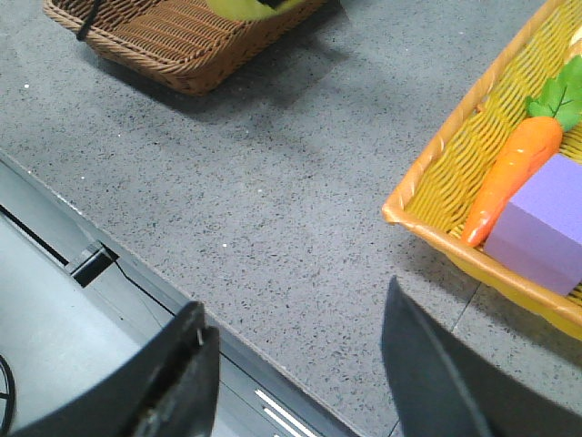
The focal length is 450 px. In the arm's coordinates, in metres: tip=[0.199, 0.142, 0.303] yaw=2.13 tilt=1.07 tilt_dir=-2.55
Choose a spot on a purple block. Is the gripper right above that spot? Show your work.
Purple block: at (534, 238)
Spot straight below the gripper: below the picture
Error right in the picture ≈ 0.143 m
Error up in the picture ≈ 0.121 m
Picture right, in the arm's axes = (cos(yaw), sin(yaw)) = (cos(2.13), sin(2.13)) = (-0.531, 0.848)
Picture up, in the arm's axes = (-sin(yaw), cos(yaw)) = (-0.848, -0.531)
Move = error right · picture right + error up · picture up = 0.143 · (-0.531, 0.848) + 0.121 · (-0.848, -0.531) = (-0.179, 0.057) m
Target = tip + move = (0.199, 0.142) + (-0.179, 0.057) = (0.020, 0.199) m
Length of the move = √((-0.179)² + 0.057²) = 0.188 m
Lined up (within 0.02 m)? 0.188 ≥ 0.02, so no
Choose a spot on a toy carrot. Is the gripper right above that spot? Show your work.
Toy carrot: at (534, 141)
Spot straight below the gripper: below the picture
Error right in the picture ≈ 0.179 m
Error up in the picture ≈ 0.217 m
Picture right, in the arm's axes = (cos(yaw), sin(yaw)) = (cos(2.13), sin(2.13)) = (-0.531, 0.848)
Picture up, in the arm's axes = (-sin(yaw), cos(yaw)) = (-0.848, -0.531)
Move = error right · picture right + error up · picture up = 0.179 · (-0.531, 0.848) + 0.217 · (-0.848, -0.531) = (-0.279, 0.037) m
Target = tip + move = (0.199, 0.142) + (-0.279, 0.037) = (-0.080, 0.179) m
Length of the move = √((-0.279)² + 0.037²) = 0.281 m
Lined up (within 0.02 m)? 0.281 ≥ 0.02, so no
